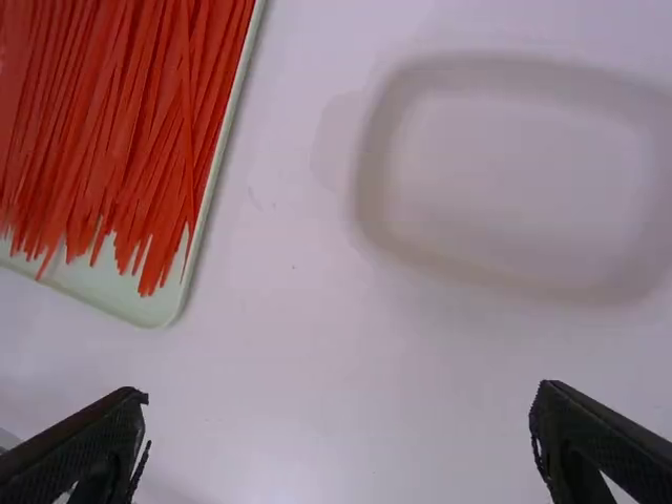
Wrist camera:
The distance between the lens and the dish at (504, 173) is 267 mm.
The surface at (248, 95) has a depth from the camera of 313 mm.
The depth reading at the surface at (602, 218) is 252 mm.
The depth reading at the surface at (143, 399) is 347 mm.
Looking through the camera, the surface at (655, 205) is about 238 mm away.
